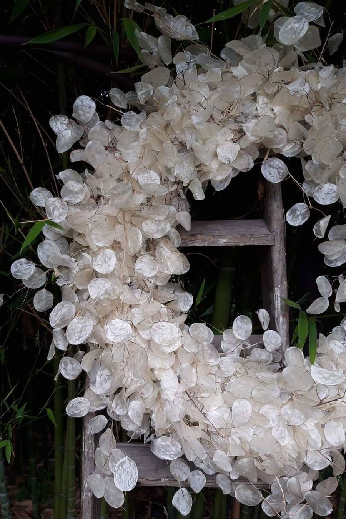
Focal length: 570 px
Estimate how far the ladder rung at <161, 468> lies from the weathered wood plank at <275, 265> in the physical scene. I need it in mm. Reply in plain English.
My estimate is 447 mm.

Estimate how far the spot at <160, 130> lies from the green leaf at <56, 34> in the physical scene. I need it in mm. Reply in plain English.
My estimate is 246 mm.

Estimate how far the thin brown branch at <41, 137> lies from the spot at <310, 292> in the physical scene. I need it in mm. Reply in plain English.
My estimate is 639 mm.

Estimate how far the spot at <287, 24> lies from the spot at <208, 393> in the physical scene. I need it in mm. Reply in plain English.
My estimate is 644 mm.

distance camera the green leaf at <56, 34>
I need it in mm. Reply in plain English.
Approximately 992 mm.

